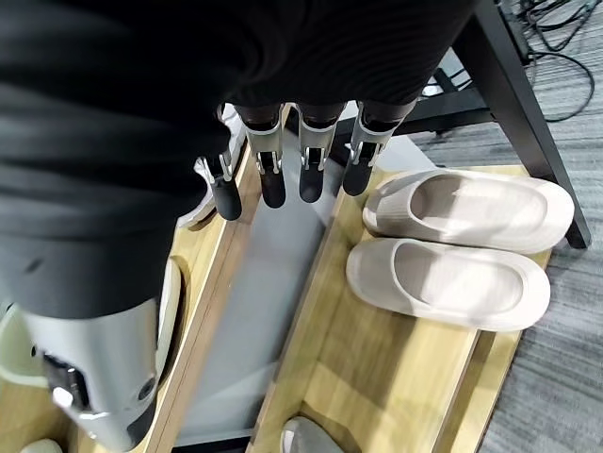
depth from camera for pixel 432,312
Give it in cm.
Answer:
35.1 centimetres
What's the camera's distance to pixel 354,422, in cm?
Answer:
42.8 centimetres
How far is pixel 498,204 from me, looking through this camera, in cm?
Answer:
34.0 centimetres
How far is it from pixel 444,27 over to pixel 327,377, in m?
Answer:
0.484 metres
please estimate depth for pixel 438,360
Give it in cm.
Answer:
37.7 centimetres
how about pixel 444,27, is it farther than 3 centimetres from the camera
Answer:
yes
